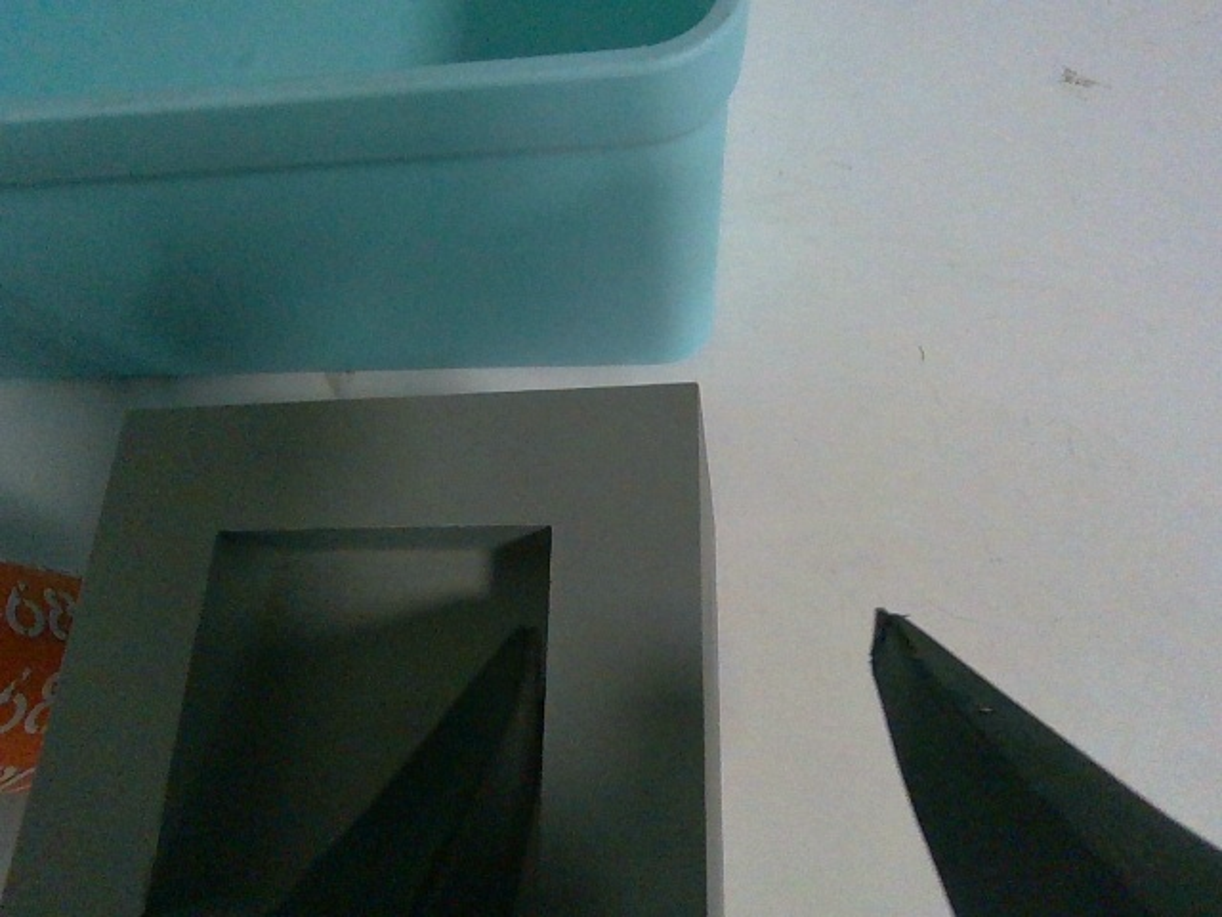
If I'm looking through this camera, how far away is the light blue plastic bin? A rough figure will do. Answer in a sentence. Looking through the camera, the light blue plastic bin is about 127 millimeters away.
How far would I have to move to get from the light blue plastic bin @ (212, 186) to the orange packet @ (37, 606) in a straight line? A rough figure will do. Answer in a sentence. The distance of the light blue plastic bin @ (212, 186) from the orange packet @ (37, 606) is about 86 millimeters.
